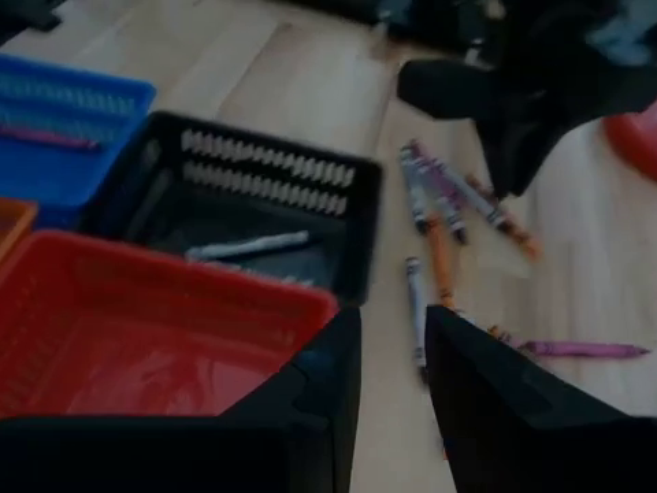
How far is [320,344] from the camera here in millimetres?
82

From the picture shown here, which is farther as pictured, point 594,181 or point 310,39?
point 310,39

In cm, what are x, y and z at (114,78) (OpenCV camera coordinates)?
(-14.0, -11.0, 29.8)

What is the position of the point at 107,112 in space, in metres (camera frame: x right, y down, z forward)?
(-0.152, -0.092, 0.314)

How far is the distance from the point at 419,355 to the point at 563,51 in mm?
196

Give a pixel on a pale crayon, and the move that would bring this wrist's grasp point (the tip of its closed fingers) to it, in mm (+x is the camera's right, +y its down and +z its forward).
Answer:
(251, 247), offset (-66, -18, 185)

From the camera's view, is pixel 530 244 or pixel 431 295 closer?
pixel 431 295

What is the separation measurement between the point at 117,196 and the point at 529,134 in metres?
0.265

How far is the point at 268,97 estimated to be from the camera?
0.403 metres

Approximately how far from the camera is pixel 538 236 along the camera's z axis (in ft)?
1.147

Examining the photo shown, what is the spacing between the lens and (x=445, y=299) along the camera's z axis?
29.3cm

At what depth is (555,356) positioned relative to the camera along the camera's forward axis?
284mm

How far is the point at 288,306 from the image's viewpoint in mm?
229

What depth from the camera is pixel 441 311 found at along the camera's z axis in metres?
0.101

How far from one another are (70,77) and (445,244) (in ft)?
0.923

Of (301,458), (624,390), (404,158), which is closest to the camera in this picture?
(301,458)

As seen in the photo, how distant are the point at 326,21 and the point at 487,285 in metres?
0.361

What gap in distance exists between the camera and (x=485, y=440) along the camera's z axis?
0.229 ft
